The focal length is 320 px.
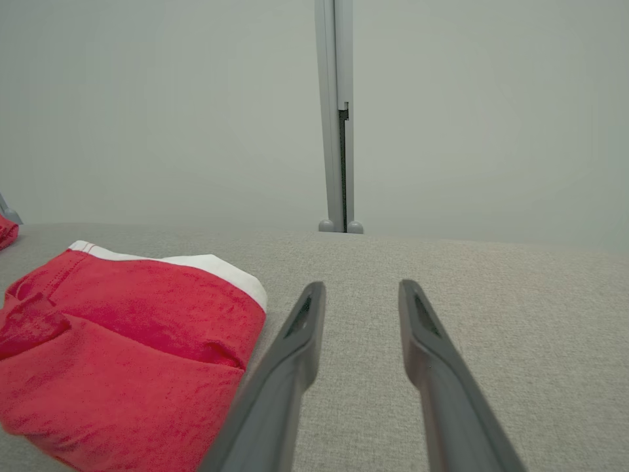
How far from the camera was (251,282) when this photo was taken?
0.260m

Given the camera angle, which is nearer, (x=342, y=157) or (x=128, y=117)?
(x=342, y=157)

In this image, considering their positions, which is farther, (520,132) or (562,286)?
(520,132)

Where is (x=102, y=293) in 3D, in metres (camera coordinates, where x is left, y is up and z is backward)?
(0.143, -0.039, -0.234)

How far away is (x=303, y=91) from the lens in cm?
69.3

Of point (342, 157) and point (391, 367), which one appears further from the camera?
point (342, 157)

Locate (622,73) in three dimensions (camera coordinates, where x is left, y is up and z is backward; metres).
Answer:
(-0.547, 0.294, -0.515)

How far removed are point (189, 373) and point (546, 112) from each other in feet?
2.348

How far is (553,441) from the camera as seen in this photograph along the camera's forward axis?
0.538ft

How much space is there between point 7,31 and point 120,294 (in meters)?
0.934

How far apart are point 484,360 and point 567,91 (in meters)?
0.597

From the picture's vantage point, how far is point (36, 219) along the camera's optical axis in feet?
3.418

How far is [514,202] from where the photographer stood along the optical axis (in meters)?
0.662

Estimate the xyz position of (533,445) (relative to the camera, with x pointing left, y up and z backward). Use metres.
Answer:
(-0.128, -0.123, -0.163)

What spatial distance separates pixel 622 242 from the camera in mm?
628

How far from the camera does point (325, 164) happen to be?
746 mm

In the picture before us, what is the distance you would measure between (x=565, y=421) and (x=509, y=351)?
2.41 inches

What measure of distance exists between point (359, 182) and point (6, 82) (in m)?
0.881

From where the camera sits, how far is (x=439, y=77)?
1.994 feet

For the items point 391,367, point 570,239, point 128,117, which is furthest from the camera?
point 128,117

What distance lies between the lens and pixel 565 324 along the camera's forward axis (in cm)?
24.9

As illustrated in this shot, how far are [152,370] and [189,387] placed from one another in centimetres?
2.2

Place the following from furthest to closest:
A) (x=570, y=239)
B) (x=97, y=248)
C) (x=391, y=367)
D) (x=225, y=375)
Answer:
(x=570, y=239)
(x=97, y=248)
(x=391, y=367)
(x=225, y=375)
